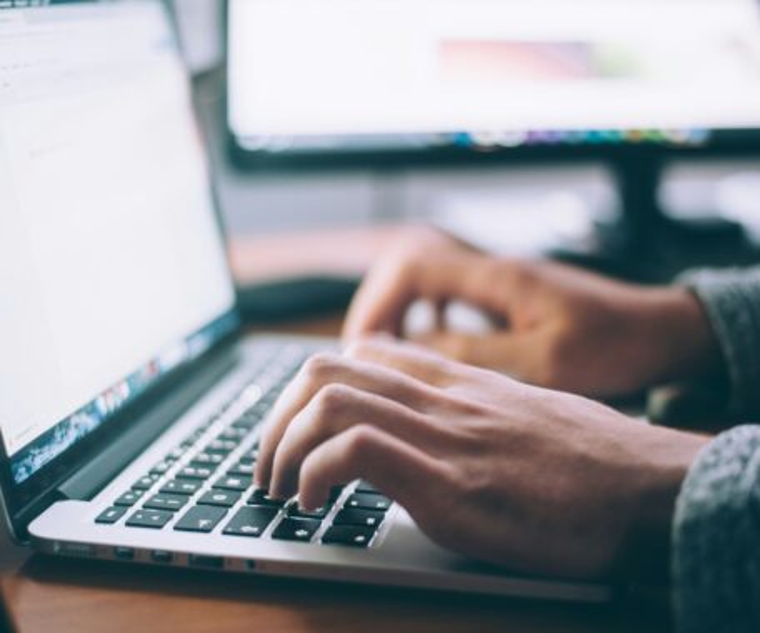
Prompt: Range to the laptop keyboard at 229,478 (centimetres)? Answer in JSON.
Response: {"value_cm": 62.9}

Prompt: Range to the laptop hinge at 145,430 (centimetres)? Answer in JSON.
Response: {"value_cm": 69.2}

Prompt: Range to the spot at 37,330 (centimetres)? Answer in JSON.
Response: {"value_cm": 62.9}

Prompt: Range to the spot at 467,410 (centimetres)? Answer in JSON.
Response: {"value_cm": 59.7}

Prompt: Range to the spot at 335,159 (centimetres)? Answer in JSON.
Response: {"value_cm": 99.5}

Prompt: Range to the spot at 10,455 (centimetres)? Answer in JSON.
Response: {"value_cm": 59.4}

